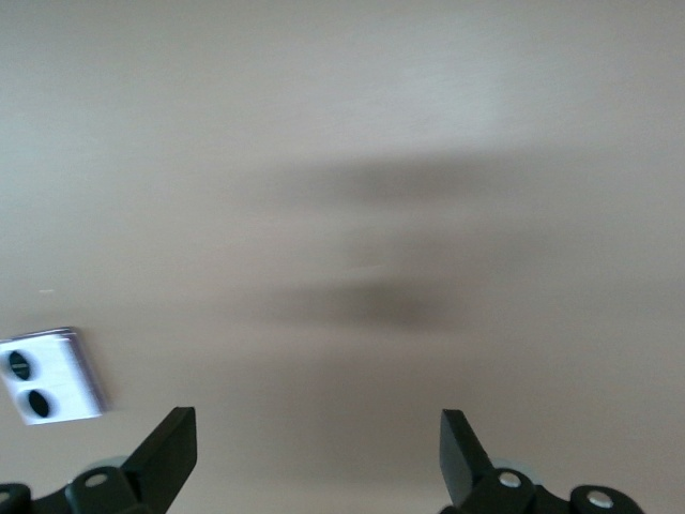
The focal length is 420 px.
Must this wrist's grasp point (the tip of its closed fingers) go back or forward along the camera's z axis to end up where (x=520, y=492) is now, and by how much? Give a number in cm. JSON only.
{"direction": "back", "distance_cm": 6.5}

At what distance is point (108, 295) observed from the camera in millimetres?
352

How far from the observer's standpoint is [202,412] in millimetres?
372

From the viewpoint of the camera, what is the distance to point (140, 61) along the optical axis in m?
0.290

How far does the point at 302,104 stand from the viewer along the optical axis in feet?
0.922

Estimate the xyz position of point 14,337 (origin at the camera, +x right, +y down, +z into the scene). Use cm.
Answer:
(-30.8, 7.1, 38.3)

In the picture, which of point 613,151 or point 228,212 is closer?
point 613,151

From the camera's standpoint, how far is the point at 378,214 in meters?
0.295

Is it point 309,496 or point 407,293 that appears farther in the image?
point 309,496

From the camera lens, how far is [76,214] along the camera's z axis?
33.4 centimetres

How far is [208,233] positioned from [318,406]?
169 mm

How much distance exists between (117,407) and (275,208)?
0.835 feet

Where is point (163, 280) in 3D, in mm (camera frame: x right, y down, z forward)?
(-150, 15, 338)

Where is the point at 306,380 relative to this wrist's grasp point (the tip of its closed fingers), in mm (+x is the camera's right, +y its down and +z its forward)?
(-22, 37, 180)

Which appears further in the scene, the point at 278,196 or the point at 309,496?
the point at 309,496

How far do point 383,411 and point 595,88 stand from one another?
275mm

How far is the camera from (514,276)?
29.2 cm

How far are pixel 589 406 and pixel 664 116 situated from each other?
8.17 inches

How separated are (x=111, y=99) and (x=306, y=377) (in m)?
0.259

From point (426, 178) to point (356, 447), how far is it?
0.764 feet

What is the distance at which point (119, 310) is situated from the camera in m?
0.355

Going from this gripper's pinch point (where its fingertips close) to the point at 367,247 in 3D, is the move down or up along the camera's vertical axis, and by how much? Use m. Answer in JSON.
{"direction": "up", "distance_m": 0.072}

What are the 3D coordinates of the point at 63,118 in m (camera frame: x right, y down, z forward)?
(-0.214, -0.109, 0.311)

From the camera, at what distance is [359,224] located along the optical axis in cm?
29.9

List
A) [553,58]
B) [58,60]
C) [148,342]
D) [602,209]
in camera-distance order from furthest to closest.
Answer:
[148,342] > [58,60] > [602,209] > [553,58]

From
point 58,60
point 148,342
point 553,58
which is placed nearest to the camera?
point 553,58

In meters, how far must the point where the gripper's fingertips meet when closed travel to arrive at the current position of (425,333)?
0.167
